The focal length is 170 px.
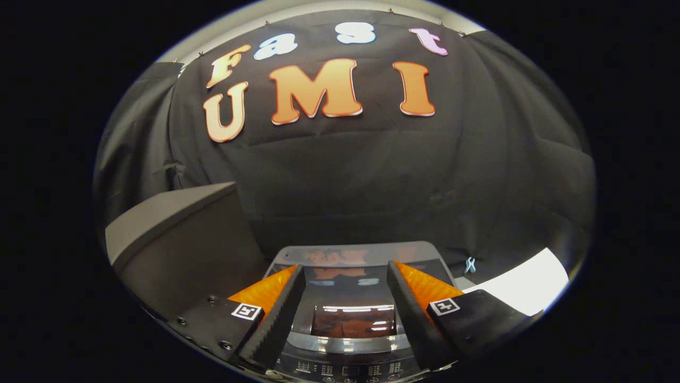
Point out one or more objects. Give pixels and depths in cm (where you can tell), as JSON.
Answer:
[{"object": "control panel", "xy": [350, 367]}, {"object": "small pale blue clip", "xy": [469, 264], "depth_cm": 87.6}, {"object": "washing machine lid", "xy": [353, 284]}]

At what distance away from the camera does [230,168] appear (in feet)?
2.279

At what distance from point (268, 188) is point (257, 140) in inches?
10.06

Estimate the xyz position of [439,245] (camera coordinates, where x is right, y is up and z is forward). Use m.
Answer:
(0.539, -0.335, 0.825)

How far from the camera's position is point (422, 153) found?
654mm

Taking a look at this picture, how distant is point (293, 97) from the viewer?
0.573 metres

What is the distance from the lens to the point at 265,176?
699mm

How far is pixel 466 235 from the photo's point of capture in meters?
0.814

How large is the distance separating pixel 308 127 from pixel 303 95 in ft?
0.556

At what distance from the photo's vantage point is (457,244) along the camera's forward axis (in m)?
0.835

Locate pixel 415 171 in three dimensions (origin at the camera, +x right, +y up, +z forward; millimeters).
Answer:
(301, 112, 681)

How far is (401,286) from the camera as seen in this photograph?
10.0 centimetres

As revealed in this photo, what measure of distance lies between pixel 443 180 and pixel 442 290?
29.13 inches

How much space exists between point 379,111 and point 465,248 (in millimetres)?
1033

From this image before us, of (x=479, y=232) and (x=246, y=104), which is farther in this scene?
(x=479, y=232)

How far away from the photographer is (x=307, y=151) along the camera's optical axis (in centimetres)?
65.9

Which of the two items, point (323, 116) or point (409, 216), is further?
point (409, 216)
